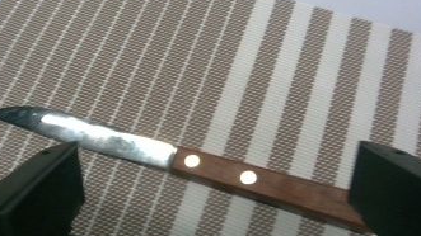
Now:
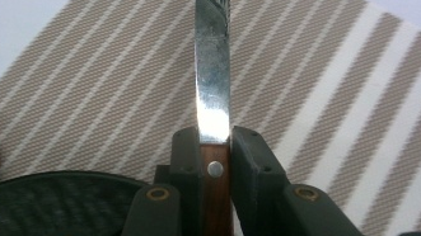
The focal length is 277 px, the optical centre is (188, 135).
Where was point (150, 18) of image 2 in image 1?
[47, 58]
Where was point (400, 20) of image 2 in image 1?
[292, 2]
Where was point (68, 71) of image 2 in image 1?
out of view
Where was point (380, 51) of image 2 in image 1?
[282, 35]
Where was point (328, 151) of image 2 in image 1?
[252, 148]
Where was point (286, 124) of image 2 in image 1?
[204, 131]
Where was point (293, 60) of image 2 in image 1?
[197, 65]
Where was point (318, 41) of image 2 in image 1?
[219, 40]
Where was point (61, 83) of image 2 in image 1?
out of view
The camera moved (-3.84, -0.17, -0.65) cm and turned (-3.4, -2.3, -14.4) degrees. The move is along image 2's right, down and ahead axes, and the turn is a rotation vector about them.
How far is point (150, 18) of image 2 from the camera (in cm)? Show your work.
Same point in image 1: (47, 58)
Lens distortion: small
Without the rotation = (47, 58) rotated by (3.4, 2.3, 14.4) degrees = (83, 10)
Shift in x = 83 - 150 = -67 px
Pixels from centre = 83 - 188 = -105 px
Depth = (focal length * move right - pixels from centre * move ahead) / shift = (277 * (-3.84) - (-105) * (-0.65)) / (-67) = (-1063.68 - 68.25) / (-67) = -1131.93 / (-67) = 16.9 cm
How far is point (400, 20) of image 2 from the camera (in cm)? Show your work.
Same point in image 1: (292, 2)
Lens distortion: small
Without the rotation = (292, 2) rotated by (3.4, 2.3, 14.4) degrees = (342, 12)
Shift in x = 342 - 400 = -58 px
Pixels from centre = 342 - 188 = 154 px
Depth = (focal length * move right - pixels from centre * move ahead) / shift = (277 * (-3.84) - 154 * (-0.65)) / (-58) = (-1063.68 - (-100.1)) / (-58) = -963.58 / (-58) = 16.6 cm
